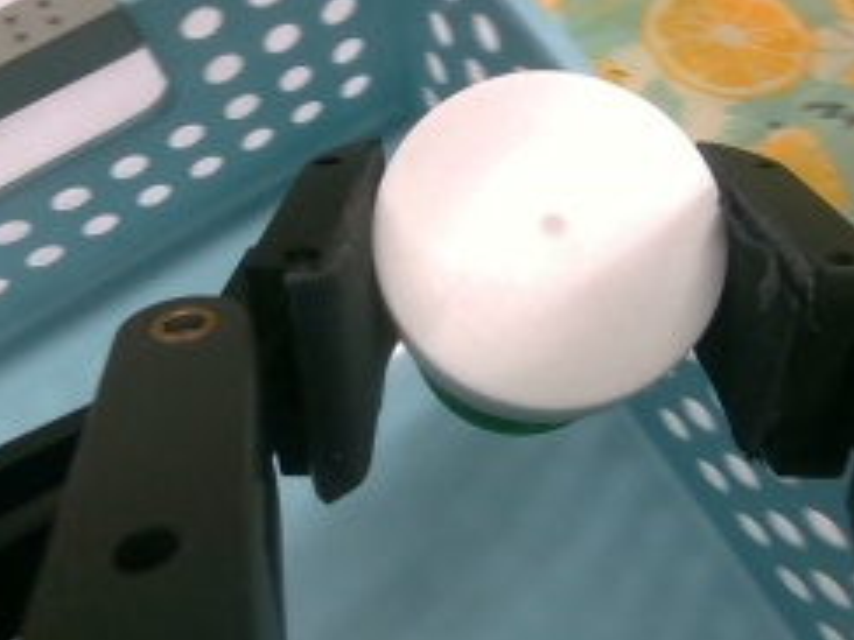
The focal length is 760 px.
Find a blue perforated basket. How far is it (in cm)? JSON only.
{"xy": [271, 50], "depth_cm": 17.2}
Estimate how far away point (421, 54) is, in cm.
19.2
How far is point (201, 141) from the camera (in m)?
0.185
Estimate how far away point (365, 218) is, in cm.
9.1
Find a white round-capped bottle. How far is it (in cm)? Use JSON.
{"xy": [547, 267], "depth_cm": 8.0}
